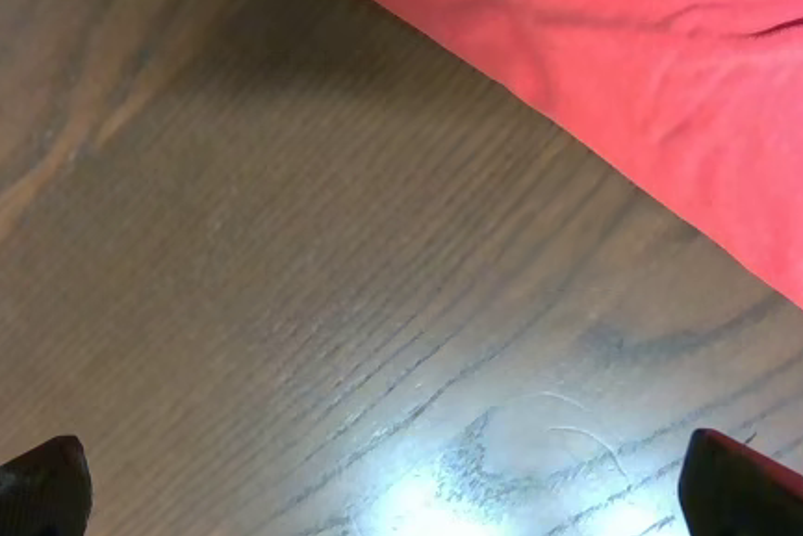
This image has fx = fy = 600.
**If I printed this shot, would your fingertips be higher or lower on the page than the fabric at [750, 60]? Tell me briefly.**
The fingertips are lower in the shot.

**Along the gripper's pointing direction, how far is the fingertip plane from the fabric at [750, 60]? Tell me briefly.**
15 centimeters from the fingertips.

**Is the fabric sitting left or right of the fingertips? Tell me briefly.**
Right, as far as I can tell.

